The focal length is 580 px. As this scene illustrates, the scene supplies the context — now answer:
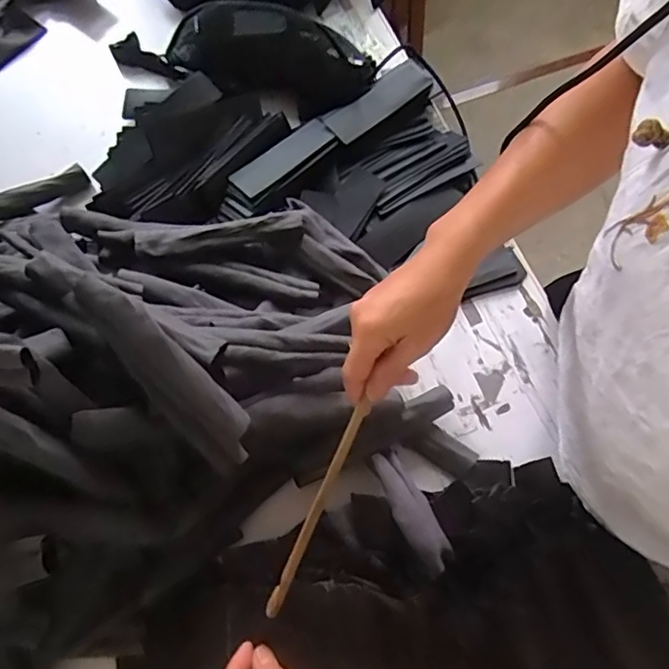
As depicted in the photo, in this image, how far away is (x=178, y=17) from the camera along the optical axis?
87.8 centimetres

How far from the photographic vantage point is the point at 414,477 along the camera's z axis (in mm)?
612

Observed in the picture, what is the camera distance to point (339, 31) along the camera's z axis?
0.871 meters

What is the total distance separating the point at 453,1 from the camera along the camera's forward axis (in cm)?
206.2

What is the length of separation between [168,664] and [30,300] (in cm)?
36.5

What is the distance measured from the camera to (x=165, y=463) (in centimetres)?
53.3

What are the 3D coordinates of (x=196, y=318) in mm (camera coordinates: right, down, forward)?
(-136, -16, 566)

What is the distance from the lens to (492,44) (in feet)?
6.911

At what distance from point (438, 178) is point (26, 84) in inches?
25.09

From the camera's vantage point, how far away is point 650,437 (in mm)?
323

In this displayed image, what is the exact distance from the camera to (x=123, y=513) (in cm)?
51.7

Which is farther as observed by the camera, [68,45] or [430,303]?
[68,45]

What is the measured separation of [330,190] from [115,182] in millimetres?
274

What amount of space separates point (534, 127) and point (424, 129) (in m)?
0.344

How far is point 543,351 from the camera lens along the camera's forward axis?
2.236 feet

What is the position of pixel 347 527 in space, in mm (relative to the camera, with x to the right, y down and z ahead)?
(13, 194, 577)

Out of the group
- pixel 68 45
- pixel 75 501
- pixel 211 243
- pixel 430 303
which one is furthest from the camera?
pixel 68 45

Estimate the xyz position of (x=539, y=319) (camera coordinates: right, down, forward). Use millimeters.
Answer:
(246, -18, 696)

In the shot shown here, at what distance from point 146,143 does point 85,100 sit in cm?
22.4

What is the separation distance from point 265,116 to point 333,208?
155 millimetres

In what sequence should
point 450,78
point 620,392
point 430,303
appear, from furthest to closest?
point 450,78 > point 430,303 > point 620,392

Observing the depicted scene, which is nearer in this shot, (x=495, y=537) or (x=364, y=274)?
(x=495, y=537)
